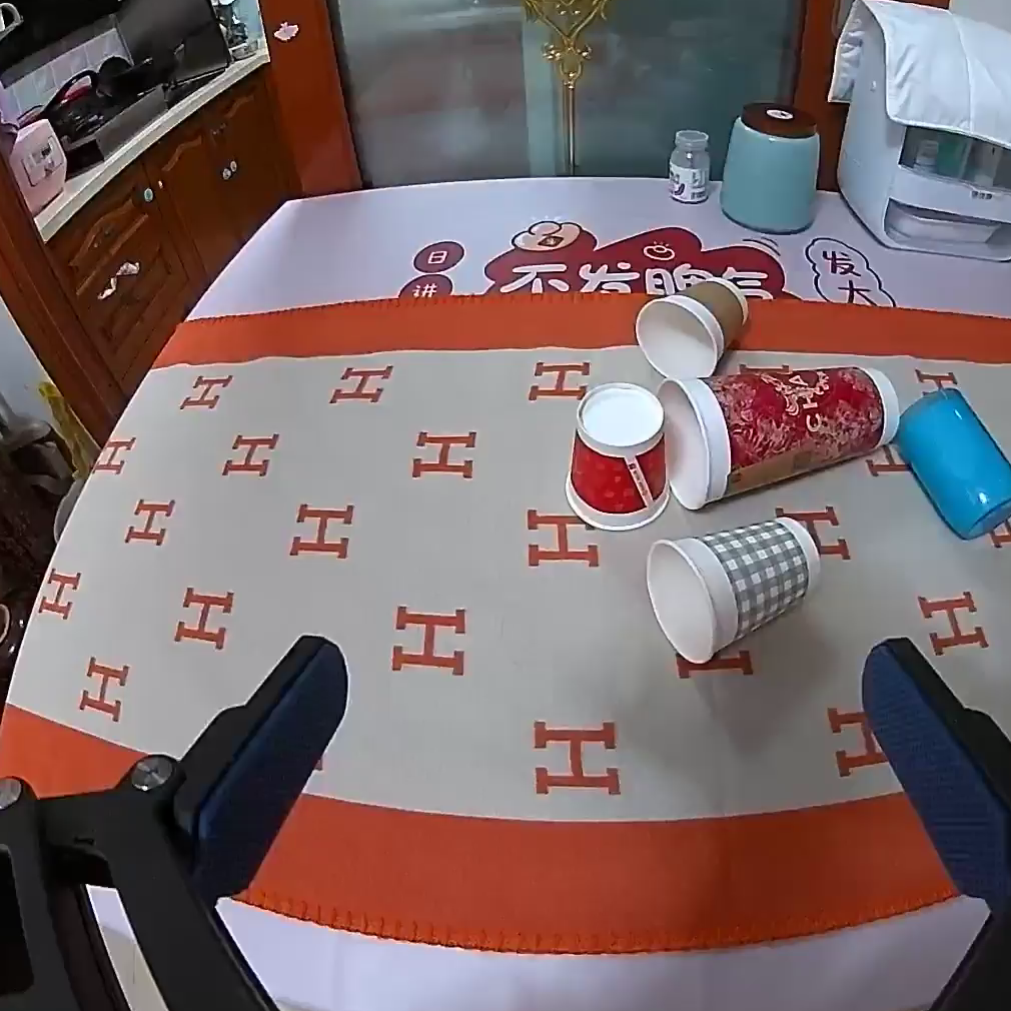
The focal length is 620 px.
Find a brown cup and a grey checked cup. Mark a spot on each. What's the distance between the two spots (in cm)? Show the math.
Brown cup: at (690, 325), depth ≈ 46.1 cm
Grey checked cup: at (730, 586), depth ≈ 31.2 cm
Offset across the image ≈ 17.1 cm
Depth offset = 46.1 - 31.2 = 14.9 cm
Distance = sqrt(offset across the image^2 + depth offset^2) = sqrt(17.1^2 + 14.9^2) = 22.7 cm
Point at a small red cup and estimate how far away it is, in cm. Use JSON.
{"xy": [619, 455], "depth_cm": 36.2}
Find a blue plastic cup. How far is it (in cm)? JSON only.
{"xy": [961, 461], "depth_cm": 38.2}
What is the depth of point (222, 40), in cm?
142.5
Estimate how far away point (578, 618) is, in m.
0.369
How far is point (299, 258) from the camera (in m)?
0.641
